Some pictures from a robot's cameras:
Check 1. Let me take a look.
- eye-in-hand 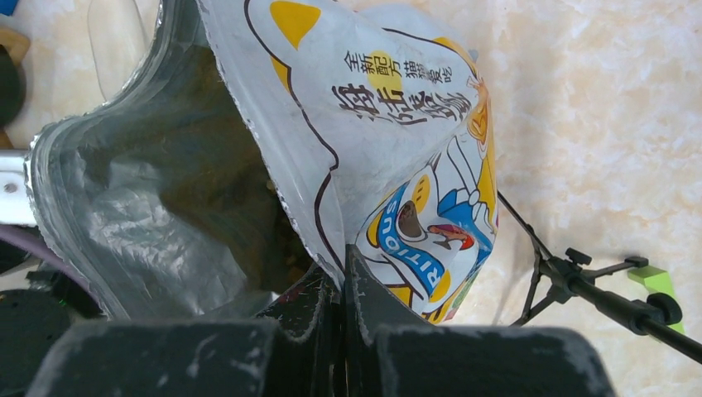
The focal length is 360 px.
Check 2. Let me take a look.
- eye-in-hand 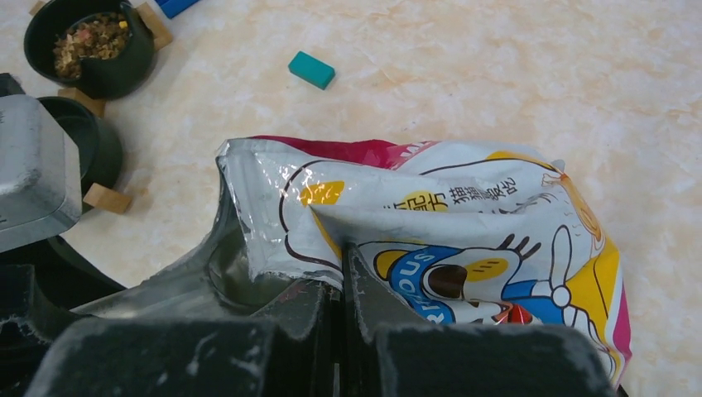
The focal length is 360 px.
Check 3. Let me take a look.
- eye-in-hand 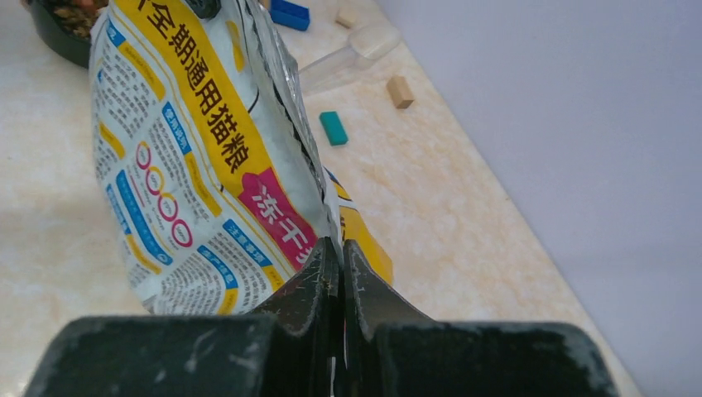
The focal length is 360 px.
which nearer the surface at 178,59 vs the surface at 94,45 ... surface at 178,59
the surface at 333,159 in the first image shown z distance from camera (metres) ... 0.140
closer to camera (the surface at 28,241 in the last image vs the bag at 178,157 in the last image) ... bag at 178,157 in the last image
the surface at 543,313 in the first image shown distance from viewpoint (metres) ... 0.405
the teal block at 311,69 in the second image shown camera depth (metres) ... 0.411
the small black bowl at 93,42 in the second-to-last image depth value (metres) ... 0.399
